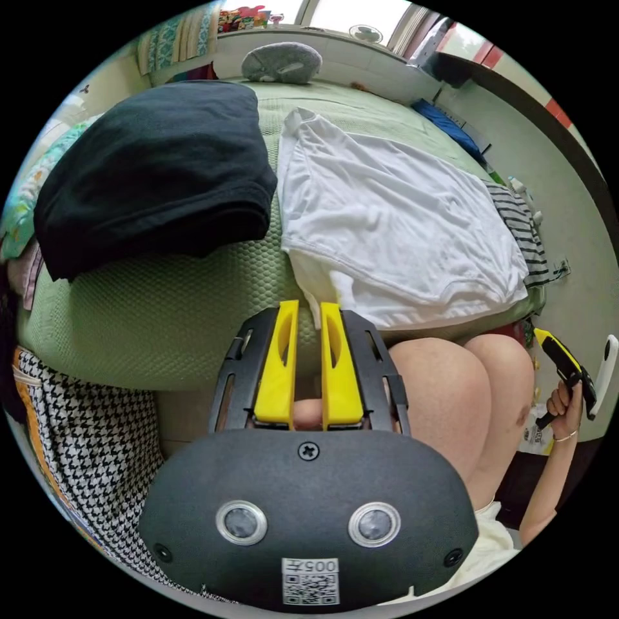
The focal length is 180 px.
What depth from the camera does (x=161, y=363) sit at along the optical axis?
0.485ft

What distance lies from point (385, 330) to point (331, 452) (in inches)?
6.34

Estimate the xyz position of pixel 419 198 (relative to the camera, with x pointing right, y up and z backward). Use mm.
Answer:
(170, 183, -221)

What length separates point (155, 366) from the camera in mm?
147

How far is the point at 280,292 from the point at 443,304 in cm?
19.2

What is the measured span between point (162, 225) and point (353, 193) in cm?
19.7

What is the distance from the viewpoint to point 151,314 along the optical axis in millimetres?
139

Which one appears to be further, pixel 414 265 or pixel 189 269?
pixel 414 265

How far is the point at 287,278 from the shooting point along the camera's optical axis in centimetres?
17.3

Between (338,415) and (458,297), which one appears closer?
(338,415)

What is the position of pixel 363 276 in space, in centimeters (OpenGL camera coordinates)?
(4.9, 3.6, -16.2)

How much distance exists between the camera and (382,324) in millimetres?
178

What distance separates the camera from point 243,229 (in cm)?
11.6

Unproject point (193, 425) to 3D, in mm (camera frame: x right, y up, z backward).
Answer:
(-396, -367, -456)

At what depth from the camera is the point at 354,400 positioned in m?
0.068

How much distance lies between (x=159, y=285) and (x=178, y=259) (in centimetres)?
3.3

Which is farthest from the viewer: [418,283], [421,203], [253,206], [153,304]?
[421,203]

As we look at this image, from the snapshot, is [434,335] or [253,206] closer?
[253,206]

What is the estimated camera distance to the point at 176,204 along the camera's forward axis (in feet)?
0.312

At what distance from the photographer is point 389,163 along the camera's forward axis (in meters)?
0.237

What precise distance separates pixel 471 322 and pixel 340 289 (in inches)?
9.76

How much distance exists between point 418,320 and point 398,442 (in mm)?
168

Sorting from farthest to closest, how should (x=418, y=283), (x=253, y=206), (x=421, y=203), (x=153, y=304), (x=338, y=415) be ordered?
1. (x=421, y=203)
2. (x=418, y=283)
3. (x=153, y=304)
4. (x=253, y=206)
5. (x=338, y=415)
